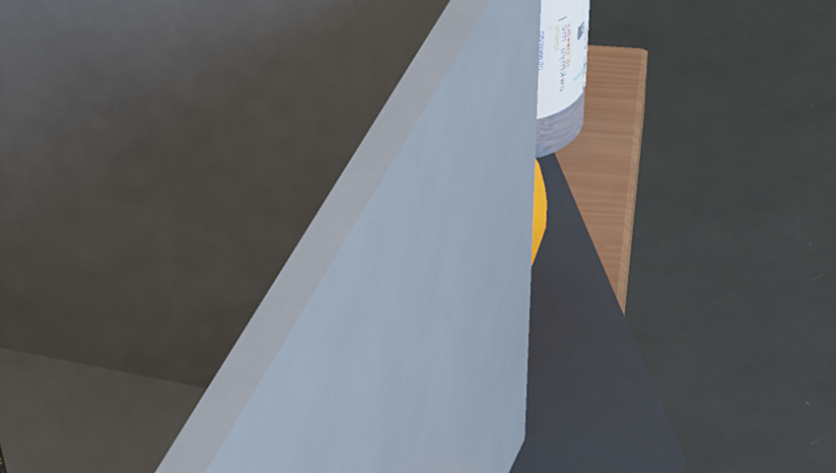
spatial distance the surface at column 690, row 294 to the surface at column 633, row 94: 128.0 centimeters
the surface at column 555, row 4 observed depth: 102.9 centimeters
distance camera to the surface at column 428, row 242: 77.9 centimeters
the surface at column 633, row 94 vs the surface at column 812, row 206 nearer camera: the surface at column 633, row 94
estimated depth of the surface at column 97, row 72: 89.5 centimeters
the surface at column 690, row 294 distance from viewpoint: 236.3 centimeters
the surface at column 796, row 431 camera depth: 222.5 centimeters
